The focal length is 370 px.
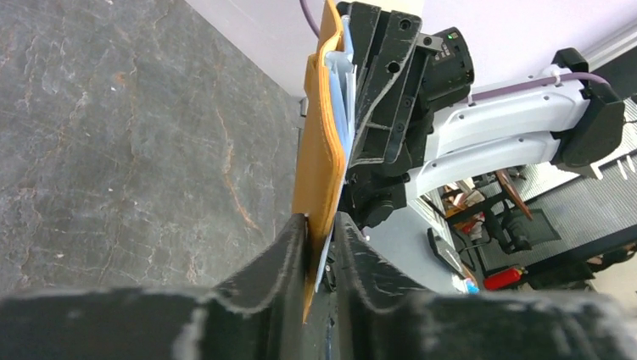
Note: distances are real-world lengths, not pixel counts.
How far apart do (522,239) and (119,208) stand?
158.45 inches

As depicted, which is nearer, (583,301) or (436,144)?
(583,301)

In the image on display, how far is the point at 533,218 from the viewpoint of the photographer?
3.725 m

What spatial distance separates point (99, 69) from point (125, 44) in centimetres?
6.5

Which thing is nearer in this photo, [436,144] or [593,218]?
[436,144]

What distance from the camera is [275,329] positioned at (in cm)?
6.9

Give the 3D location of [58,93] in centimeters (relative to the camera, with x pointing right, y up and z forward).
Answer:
(-23.5, 7.8, 33.1)

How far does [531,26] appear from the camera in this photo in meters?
0.663

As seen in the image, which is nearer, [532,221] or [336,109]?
[336,109]

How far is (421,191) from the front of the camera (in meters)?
0.464

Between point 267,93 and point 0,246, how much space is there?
1.494 feet

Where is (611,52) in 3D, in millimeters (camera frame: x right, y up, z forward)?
(557, 242, 676)

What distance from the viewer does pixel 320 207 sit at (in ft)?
0.397

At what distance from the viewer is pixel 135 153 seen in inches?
14.29

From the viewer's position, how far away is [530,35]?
67.5 centimetres

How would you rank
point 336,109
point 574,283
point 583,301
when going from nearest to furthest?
1. point 583,301
2. point 336,109
3. point 574,283

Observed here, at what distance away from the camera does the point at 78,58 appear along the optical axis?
367 millimetres

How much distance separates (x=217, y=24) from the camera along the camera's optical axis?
0.632m

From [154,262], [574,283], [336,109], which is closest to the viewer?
[336,109]

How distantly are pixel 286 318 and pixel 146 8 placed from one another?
54.2 centimetres

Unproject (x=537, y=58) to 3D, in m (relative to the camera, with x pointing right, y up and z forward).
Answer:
(0.435, 0.241, 0.712)

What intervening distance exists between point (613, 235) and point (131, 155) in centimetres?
445.0

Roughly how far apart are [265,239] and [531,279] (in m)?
4.192
